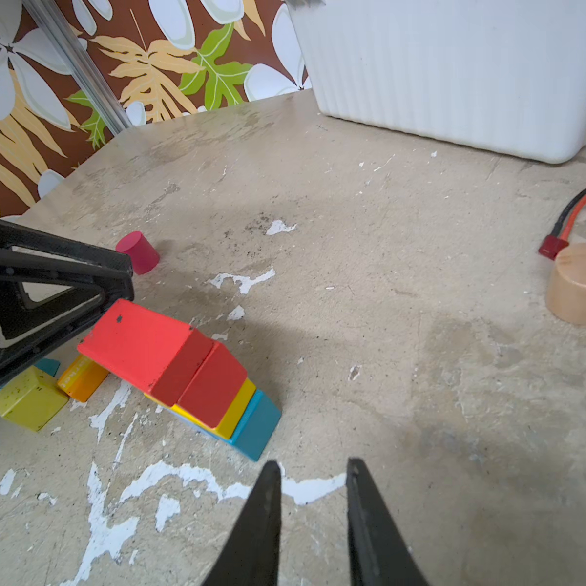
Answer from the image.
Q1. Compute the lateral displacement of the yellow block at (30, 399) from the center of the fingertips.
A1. left: 205 millimeters

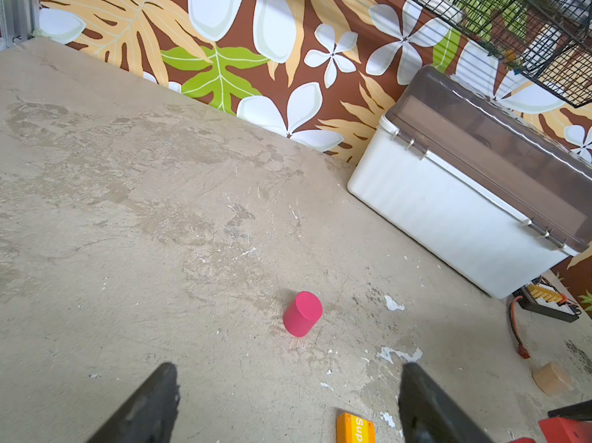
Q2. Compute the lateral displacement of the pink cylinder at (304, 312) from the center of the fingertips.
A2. right: 17 millimeters

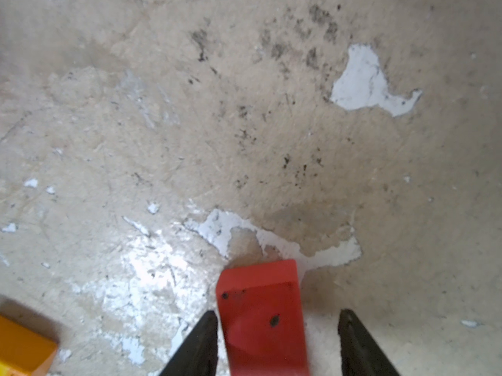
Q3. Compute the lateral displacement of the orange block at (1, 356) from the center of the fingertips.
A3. left: 100 millimeters

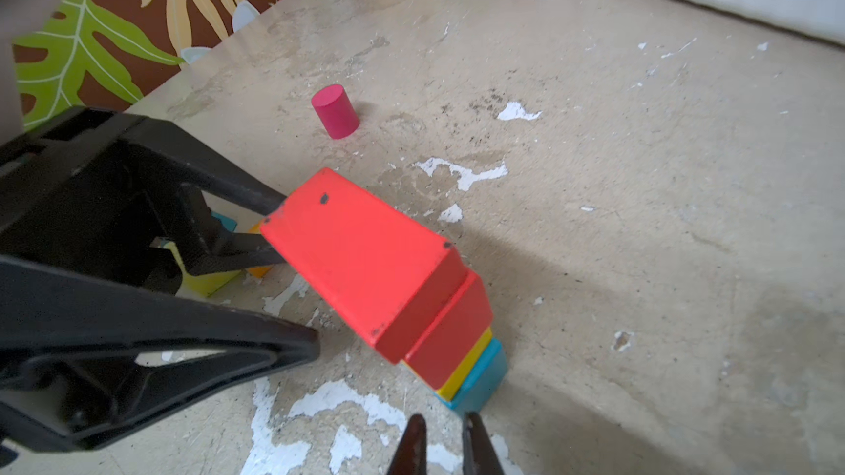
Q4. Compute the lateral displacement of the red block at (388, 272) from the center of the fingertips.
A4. left: 12 millimeters

